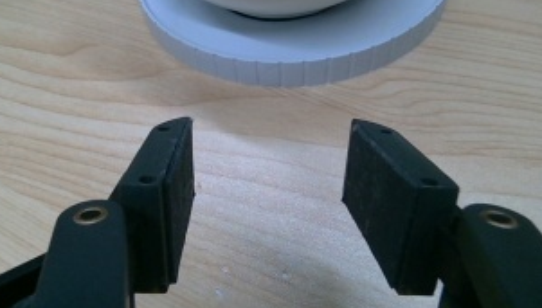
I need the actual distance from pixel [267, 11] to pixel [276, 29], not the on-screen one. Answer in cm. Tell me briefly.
Straight line: 2.1 cm.
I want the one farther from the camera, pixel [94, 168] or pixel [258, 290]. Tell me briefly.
Pixel [94, 168] is the farther one.
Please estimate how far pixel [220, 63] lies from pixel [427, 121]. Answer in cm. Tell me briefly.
Somewhere around 9.1 cm.
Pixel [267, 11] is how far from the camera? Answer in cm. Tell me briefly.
I'd estimate 15.7 cm.
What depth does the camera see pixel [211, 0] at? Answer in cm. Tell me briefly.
Around 15.7 cm.
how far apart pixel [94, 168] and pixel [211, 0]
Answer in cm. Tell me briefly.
It's about 8.5 cm.
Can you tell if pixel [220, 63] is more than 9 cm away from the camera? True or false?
True
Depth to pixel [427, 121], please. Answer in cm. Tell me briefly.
That's 16.3 cm.
